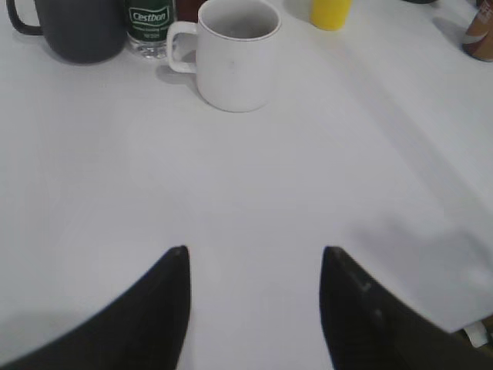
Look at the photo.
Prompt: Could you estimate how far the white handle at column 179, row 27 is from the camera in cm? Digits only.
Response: 37.2

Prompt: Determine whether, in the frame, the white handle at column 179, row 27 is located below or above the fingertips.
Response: Above.

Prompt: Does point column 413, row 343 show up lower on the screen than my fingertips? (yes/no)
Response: Yes.

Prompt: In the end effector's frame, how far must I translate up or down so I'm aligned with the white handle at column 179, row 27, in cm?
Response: up: 7.0

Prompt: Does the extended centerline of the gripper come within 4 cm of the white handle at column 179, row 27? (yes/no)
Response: No.

